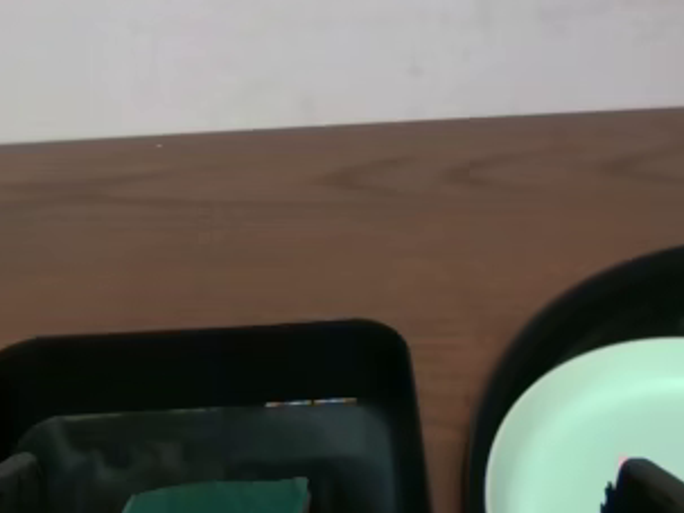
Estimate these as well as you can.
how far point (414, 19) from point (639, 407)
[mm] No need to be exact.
approximately 355 mm
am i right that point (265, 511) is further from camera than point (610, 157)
no
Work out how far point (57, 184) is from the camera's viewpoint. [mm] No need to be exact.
approximately 559 mm
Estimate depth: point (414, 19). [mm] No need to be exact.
approximately 563 mm
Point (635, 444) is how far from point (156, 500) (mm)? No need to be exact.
approximately 192 mm
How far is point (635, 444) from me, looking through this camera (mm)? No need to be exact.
approximately 305 mm
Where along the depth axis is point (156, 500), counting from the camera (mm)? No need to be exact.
approximately 263 mm
